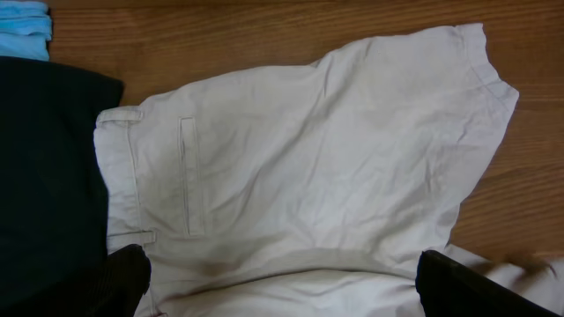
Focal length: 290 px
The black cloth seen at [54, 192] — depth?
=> 31.6 centimeters.
